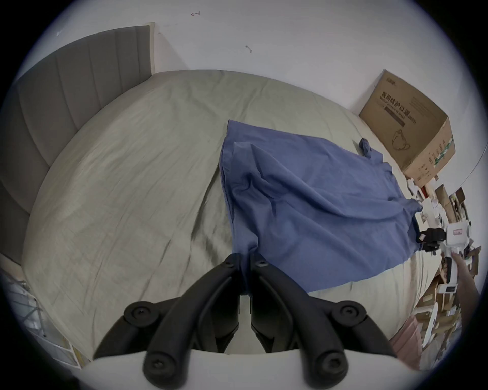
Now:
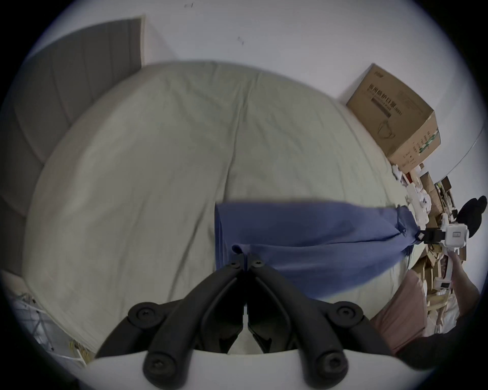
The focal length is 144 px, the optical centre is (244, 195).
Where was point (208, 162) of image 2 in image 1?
[190, 175]
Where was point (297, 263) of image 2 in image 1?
hidden
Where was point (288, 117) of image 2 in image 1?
[291, 126]
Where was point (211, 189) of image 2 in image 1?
[187, 205]
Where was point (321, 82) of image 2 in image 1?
[332, 92]
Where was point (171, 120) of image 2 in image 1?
[164, 129]
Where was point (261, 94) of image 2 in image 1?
[265, 103]
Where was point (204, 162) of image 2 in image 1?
[186, 175]
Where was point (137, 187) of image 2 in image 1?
[119, 197]
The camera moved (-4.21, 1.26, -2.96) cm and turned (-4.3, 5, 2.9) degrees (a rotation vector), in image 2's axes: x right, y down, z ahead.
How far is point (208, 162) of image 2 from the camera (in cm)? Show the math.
Same point in image 1: (190, 175)
Lens distortion: small
Corrected for the turn = (190, 175) rotated by (4.3, -5, -2.9) degrees = (173, 166)
Parallax in x = 173 − 208 = -35 px
Pixels from centre = 173 − 244 = -71 px
Depth = (focal length × move right − pixels from centre × move ahead) / parallax = (144 × (-4.21) − (-71) × (-2.96)) / (-35) = (-606.24 − 210.16) / (-35) = -816.4 / (-35) = 23.3 cm
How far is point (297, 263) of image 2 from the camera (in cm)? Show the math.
Same point in image 1: hidden, so can't triangulate
Depth by eye ≈ 15.2 cm
